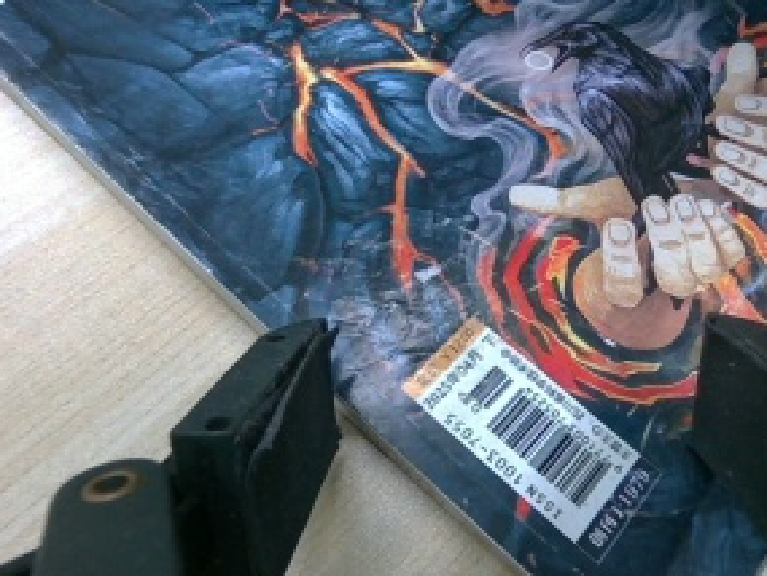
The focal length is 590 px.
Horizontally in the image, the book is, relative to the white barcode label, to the left.
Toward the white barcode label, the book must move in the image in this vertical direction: down.
